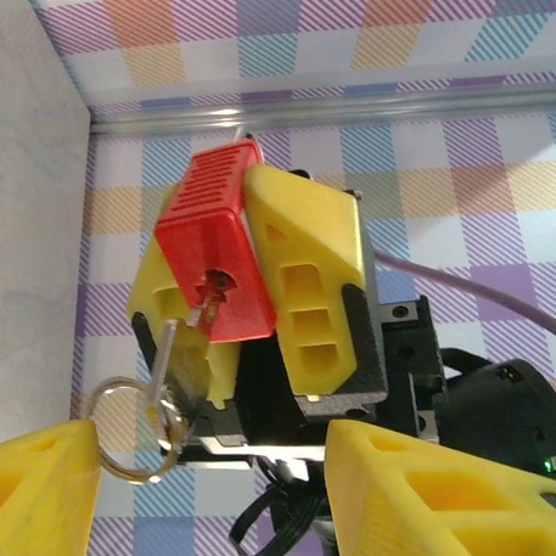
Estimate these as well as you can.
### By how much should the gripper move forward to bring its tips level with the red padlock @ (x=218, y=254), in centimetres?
4 centimetres along the approach axis.

